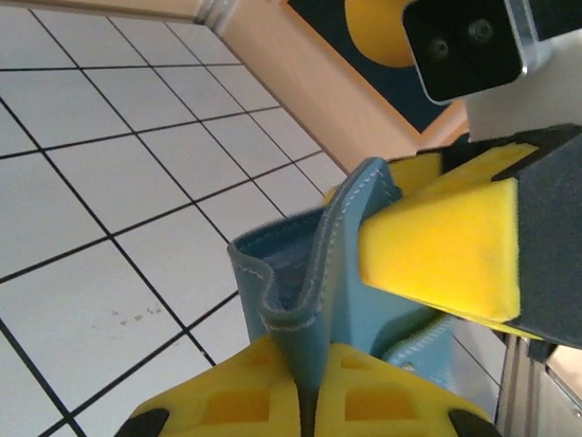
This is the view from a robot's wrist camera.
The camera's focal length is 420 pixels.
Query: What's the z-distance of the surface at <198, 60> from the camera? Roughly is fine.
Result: 24 inches
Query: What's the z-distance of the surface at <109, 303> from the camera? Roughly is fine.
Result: 12 inches
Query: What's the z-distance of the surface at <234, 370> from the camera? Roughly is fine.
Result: 3 inches
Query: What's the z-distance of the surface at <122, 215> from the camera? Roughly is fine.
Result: 14 inches
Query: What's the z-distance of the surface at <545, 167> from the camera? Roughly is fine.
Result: 4 inches
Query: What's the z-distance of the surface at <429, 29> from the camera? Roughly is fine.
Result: 6 inches
